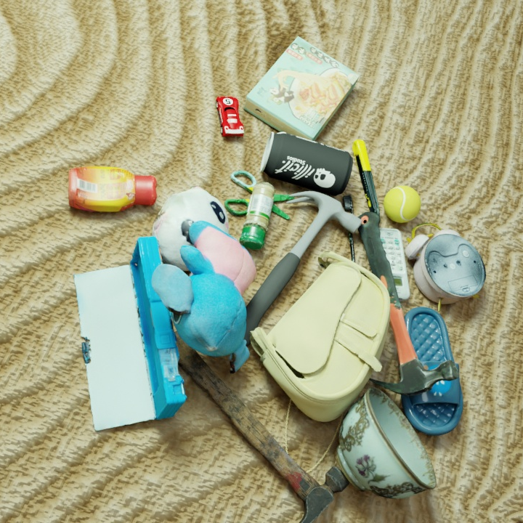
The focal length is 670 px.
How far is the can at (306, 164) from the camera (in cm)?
114.6
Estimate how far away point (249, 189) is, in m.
1.131
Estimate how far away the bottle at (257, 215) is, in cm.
109.2
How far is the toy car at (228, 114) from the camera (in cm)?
118.1
